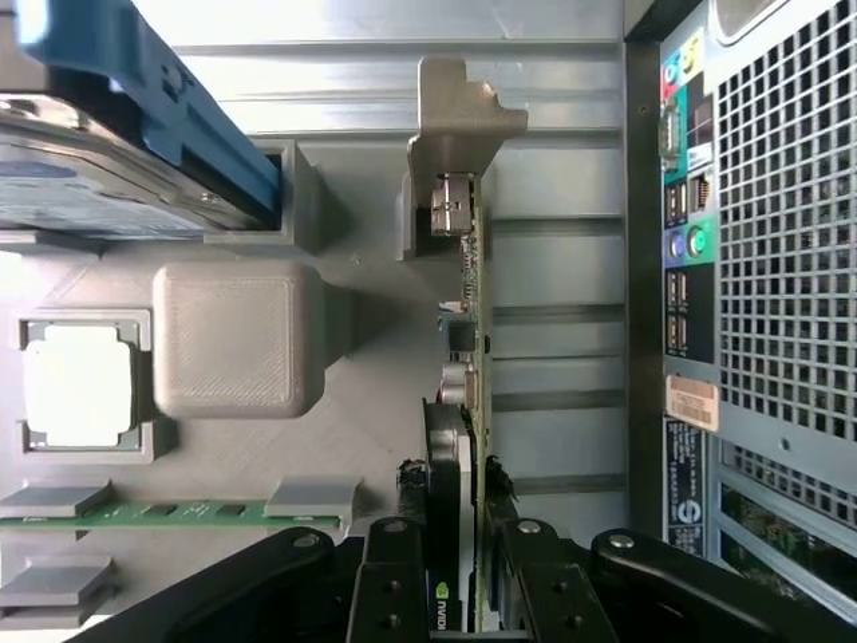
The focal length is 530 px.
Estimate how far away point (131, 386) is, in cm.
21.7
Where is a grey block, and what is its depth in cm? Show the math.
Location: (239, 324)
Opposite edges: (156, 341), (325, 338)
Span in pixels = √((325 - 156)² + (341 - 338)²) = 169 px
Actual span ≈ 3.0 cm
Distance from the camera = focal length × actual span / span in pixels = 530 × 3.0 / 169 = 9.4 cm
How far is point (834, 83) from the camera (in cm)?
13.5
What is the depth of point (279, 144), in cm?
19.3
